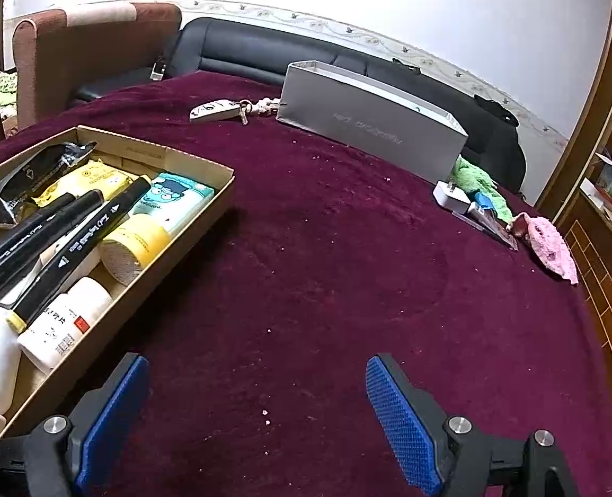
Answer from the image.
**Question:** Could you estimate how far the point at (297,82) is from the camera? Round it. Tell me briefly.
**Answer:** Its depth is about 45 cm.

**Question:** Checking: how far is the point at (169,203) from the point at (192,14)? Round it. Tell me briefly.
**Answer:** Best guess: 184 cm.

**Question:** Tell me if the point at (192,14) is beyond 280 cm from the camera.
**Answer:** No.

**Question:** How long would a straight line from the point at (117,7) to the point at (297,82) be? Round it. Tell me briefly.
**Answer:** ~129 cm

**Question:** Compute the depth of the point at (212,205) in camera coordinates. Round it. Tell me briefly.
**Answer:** Depth: 23 cm.

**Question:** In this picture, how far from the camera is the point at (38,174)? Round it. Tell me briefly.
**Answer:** Its depth is about 20 cm.

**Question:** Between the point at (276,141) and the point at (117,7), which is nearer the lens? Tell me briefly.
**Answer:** The point at (276,141), it seems.

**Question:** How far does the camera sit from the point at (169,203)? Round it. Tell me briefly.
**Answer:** Roughly 23 cm.

